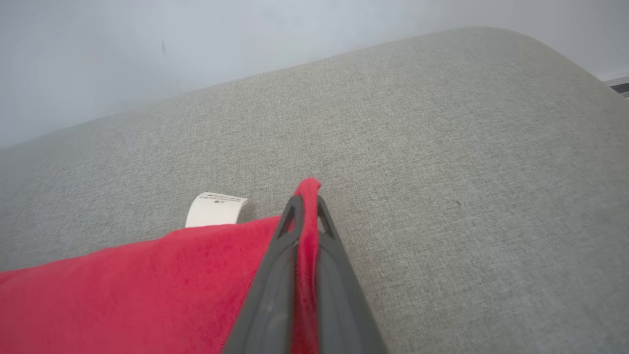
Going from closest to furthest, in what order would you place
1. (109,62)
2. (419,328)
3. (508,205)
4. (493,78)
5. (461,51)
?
(419,328) → (508,205) → (493,78) → (461,51) → (109,62)

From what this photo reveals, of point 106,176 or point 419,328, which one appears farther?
point 106,176

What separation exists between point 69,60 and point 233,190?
0.39 m

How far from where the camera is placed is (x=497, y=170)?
0.448 feet

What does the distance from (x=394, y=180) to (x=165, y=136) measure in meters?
0.17

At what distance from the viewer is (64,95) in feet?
1.14

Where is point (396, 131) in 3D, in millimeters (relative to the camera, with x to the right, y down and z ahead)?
(54, -43, 161)

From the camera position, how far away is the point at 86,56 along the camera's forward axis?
1.037 ft

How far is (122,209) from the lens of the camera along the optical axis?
143 millimetres

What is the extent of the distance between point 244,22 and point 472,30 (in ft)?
0.92

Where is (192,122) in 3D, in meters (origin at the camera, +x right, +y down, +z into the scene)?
(-0.096, -0.058, 0.188)

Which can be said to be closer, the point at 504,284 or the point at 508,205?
the point at 504,284

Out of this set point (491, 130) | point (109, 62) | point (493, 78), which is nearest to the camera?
point (491, 130)

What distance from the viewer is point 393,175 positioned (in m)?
0.14

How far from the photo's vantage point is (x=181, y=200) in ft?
0.47

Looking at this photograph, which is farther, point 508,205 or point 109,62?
point 109,62

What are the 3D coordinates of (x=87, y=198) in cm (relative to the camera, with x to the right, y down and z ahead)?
(-14.7, 0.2, 15.1)

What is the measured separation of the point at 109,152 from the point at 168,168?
0.06m

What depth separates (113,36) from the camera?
305mm

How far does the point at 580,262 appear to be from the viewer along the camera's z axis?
0.345 feet

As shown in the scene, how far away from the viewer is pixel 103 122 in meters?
0.21

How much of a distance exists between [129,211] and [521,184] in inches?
8.89

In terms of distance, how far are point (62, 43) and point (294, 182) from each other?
409mm
